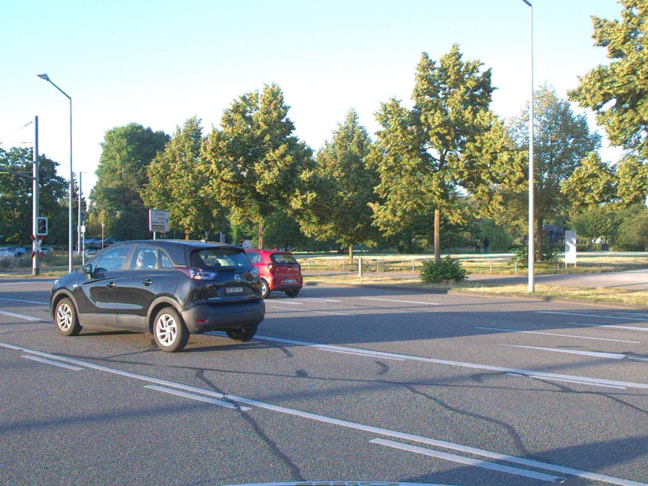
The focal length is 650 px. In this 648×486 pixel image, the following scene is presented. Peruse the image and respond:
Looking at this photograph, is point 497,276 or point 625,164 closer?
point 625,164

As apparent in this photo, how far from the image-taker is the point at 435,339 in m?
11.3

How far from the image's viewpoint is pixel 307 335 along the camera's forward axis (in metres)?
11.3

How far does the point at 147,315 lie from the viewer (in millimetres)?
9782

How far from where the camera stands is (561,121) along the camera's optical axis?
3138 cm

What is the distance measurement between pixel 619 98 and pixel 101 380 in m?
19.6

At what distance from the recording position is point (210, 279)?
9.11m

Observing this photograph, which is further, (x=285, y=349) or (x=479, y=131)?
(x=479, y=131)

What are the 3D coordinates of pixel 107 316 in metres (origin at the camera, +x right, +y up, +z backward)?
(-3.46, -1.12, -10.36)

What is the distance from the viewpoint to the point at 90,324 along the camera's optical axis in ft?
34.8

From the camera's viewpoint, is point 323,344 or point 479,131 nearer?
point 323,344

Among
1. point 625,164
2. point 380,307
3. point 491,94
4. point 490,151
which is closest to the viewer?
point 380,307

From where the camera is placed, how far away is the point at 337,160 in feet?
127

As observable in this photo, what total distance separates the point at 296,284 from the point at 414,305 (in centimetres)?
394

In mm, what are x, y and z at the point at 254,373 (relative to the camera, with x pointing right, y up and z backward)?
(-834, -1497, -7889)

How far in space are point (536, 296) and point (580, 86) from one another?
667 cm

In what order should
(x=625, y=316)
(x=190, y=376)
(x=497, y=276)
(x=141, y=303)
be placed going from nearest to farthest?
(x=190, y=376) → (x=141, y=303) → (x=625, y=316) → (x=497, y=276)

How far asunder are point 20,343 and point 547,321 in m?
10.6

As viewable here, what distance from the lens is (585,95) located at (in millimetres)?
21433

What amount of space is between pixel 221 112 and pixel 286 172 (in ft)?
15.4

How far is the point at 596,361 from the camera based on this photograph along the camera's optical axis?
9245mm

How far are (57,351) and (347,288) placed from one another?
16.7 meters

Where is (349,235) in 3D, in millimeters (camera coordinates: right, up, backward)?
(1521, 414, -38853)
